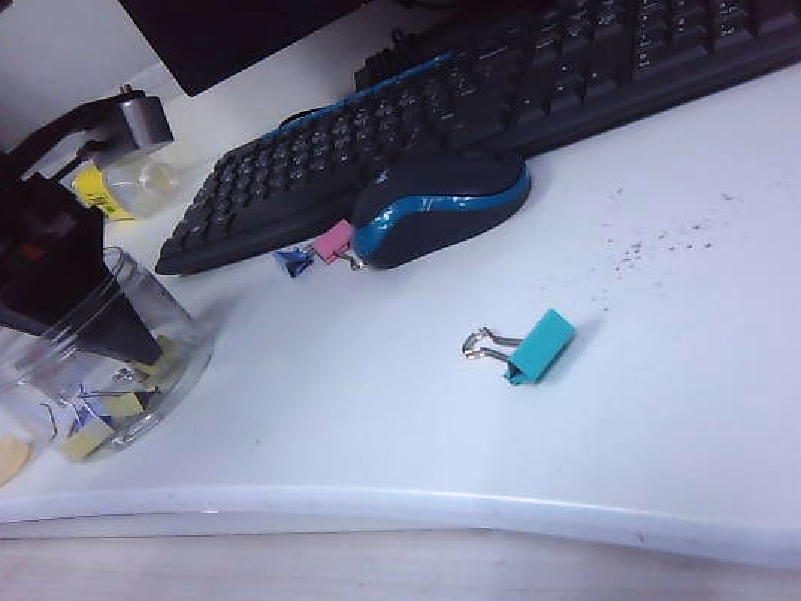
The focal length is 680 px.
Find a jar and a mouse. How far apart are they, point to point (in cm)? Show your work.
Jar: at (87, 399), depth ≈ 34.4 cm
Mouse: at (429, 202), depth ≈ 32.6 cm
Offset across the image ≈ 19.8 cm
Depth offset = 34.4 - 32.6 = 1.8 cm
Total distance = sqrt(offset across the image^2 + depth offset^2) = sqrt(19.8^2 + 1.8^2) = 19.9 cm
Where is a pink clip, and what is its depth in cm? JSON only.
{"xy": [332, 242], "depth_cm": 40.3}
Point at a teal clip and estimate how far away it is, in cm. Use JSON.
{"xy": [552, 335], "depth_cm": 23.4}
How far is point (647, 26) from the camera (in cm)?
35.5
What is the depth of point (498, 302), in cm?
28.5
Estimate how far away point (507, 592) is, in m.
0.24
